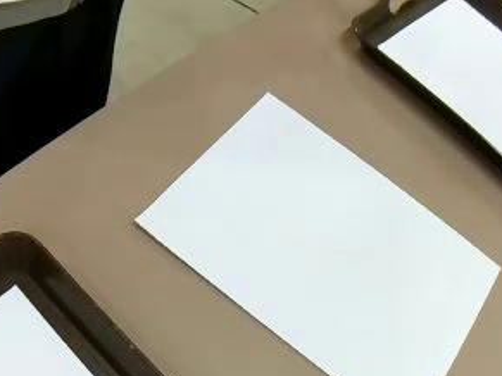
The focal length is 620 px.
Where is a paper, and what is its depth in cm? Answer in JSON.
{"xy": [297, 230], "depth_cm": 55.6}
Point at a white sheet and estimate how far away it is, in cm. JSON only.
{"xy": [454, 50], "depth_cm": 70.7}
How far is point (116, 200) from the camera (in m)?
0.534
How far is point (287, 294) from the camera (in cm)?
52.8
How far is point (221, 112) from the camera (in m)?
0.596
